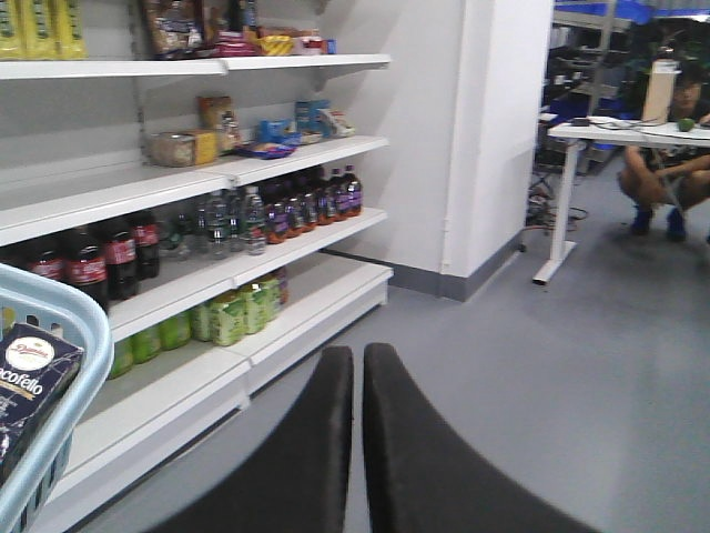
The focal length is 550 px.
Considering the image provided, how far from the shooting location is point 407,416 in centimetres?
8.7

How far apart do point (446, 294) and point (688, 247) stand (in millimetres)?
1651

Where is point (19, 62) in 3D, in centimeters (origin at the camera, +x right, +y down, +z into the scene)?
(-63.7, -35.6, 106.1)

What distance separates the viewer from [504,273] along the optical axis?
273.4cm

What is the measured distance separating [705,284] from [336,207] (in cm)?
185.9

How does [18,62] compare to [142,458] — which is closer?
[18,62]

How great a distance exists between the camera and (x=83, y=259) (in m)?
1.279

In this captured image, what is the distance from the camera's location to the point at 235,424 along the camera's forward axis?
1.635 metres

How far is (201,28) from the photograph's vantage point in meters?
1.613

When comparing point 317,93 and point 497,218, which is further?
point 497,218

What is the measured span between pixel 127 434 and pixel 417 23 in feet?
5.830

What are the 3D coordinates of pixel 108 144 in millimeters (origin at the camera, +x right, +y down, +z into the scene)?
(-680, -289, 1543)

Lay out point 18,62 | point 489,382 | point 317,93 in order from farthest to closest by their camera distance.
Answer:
point 317,93 → point 489,382 → point 18,62

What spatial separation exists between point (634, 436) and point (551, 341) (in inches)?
21.66

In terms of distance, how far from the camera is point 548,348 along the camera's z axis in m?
2.064

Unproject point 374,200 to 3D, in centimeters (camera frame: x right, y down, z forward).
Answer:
(10.2, -22.3, 254.0)

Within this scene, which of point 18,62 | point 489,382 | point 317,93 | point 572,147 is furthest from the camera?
point 572,147

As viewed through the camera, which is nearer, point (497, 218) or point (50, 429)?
point (50, 429)

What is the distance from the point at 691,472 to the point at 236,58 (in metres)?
1.638

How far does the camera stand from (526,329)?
219.2cm

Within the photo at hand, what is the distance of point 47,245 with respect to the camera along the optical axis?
4.222ft

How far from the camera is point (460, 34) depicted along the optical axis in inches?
83.04

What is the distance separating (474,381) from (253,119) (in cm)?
121.9
